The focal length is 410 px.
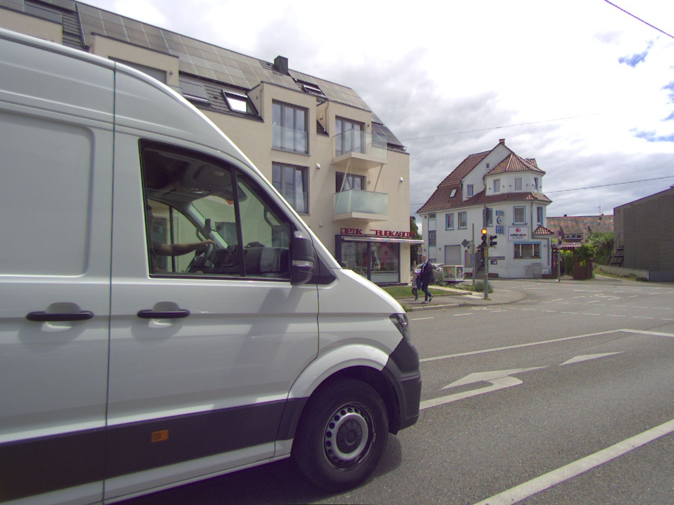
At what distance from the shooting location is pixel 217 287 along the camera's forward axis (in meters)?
2.30

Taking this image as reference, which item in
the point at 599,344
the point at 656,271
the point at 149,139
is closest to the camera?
the point at 149,139

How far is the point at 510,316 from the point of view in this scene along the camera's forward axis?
39.3 ft

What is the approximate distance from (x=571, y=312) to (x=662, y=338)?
512 cm

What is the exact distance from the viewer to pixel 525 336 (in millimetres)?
8835

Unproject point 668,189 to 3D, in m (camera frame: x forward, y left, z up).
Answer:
(39.24, -30.93, 5.68)

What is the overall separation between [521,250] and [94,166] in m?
42.6

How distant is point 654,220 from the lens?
129 ft

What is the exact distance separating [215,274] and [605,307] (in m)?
15.7

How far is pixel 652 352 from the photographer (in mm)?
7034

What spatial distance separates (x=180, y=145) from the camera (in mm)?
2288

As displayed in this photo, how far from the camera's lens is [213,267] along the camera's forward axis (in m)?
2.34

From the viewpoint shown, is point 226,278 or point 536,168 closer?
point 226,278

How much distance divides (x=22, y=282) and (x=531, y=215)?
4413 cm

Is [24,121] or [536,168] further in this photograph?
[536,168]

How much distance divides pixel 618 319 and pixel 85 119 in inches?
514

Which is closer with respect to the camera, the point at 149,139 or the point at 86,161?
the point at 149,139

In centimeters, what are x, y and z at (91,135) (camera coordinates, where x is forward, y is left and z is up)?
(205, 123, 56)

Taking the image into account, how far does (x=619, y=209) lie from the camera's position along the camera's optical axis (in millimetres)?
47198

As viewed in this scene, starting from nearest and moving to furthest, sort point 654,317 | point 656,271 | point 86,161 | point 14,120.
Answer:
point 14,120, point 86,161, point 654,317, point 656,271

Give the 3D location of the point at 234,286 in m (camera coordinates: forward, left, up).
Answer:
(2.34, 0.59, -0.19)

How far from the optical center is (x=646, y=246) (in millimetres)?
41655

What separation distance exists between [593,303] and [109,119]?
18323mm
